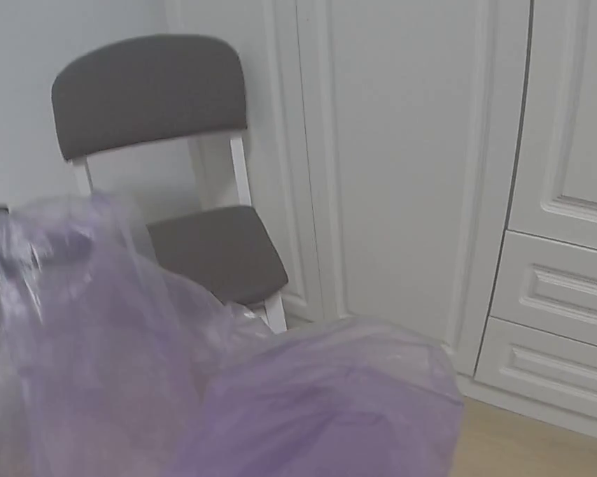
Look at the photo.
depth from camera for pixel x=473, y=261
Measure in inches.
about 24.0 in
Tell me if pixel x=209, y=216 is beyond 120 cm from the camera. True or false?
false
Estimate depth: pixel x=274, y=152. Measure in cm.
about 79.9 cm
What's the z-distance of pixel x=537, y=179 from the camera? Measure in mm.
about 487 mm
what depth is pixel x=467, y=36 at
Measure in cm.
about 47.5 cm
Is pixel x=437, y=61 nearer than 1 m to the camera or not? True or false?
true
